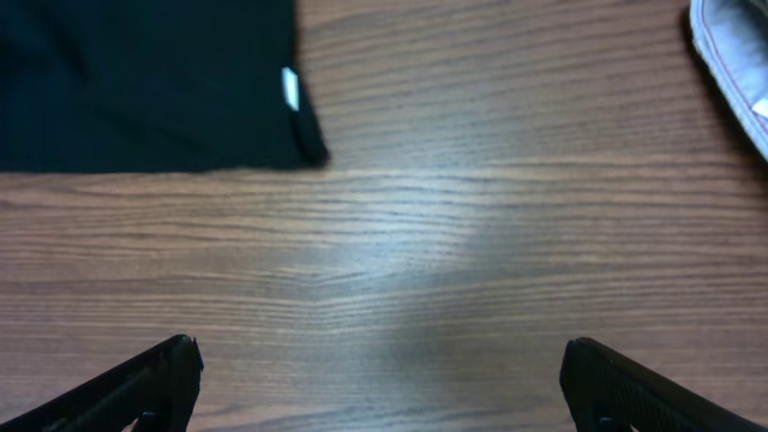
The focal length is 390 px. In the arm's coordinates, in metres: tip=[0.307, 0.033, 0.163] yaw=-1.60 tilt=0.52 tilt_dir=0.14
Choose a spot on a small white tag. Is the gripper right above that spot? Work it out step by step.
Small white tag: pixel (289, 76)
Going straight down, the gripper lands at: (406, 285)
Error right in the picture ≈ -0.085 m
Error up in the picture ≈ 0.153 m
Picture right, in the arm's axes = (cos(yaw), sin(yaw)) = (cos(-1.60), sin(-1.60)) = (-0.029, -1.000)
Picture up, in the arm's axes = (-sin(yaw), cos(yaw)) = (1.000, -0.029)
Move = error right × picture right + error up × picture up = -0.085 × (-0.029, -1.000) + 0.153 × (1.000, -0.029) = (0.155, 0.081) m
New position = tip + move = (0.307, 0.033) + (0.155, 0.081) = (0.462, 0.114) m
Distance to move = √(0.155² + 0.081²) = 0.175 m
Lined up (within 0.02 m)? 0.175 ≥ 0.02, so no
